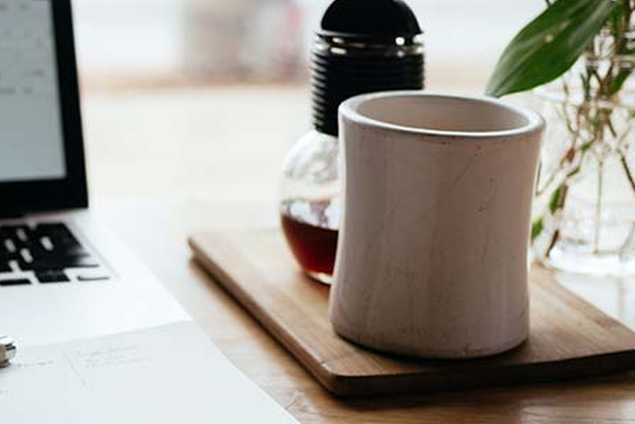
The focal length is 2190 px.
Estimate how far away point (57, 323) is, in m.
0.907
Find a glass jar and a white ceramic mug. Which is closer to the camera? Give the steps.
Glass jar: pixel (311, 203), depth ≈ 95.3 cm
White ceramic mug: pixel (434, 224), depth ≈ 83.7 cm
Comparison: 83.7 < 95.3
Answer: white ceramic mug
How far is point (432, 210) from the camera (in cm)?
83.6
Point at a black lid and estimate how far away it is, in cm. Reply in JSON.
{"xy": [363, 52], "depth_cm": 92.2}
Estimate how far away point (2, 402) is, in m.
0.789
